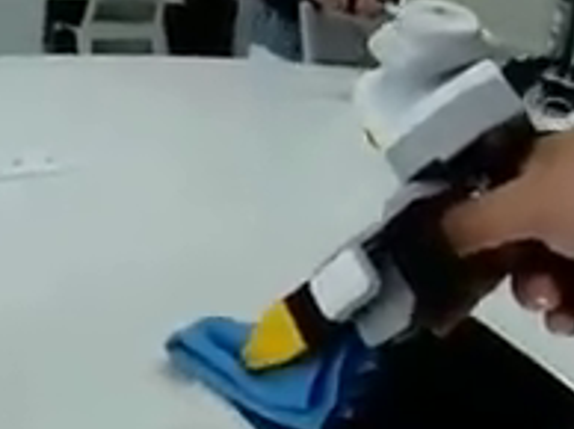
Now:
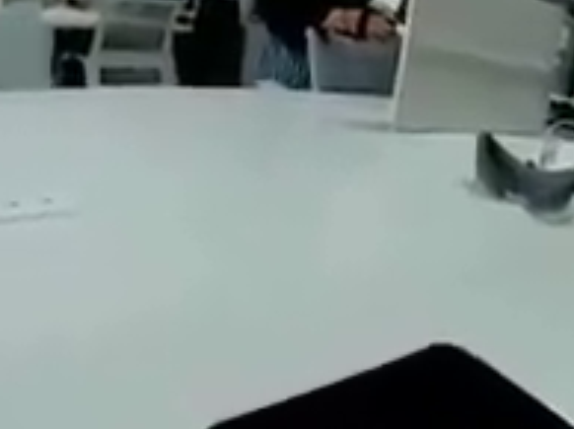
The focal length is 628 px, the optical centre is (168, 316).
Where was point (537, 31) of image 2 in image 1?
[529, 12]
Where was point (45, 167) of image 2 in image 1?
[41, 130]
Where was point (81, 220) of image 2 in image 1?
[77, 180]
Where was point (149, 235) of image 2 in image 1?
[144, 195]
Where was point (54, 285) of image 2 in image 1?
[52, 240]
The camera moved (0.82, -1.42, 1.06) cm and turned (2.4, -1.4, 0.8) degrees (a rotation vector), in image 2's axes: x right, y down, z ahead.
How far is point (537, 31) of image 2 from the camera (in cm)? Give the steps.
Same point in image 1: (529, 12)
Lens distortion: too large to triangulate
Depth: about 126.3 cm
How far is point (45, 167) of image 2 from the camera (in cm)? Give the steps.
Same point in image 1: (41, 130)
Lens distortion: too large to triangulate
Depth: about 77.9 cm
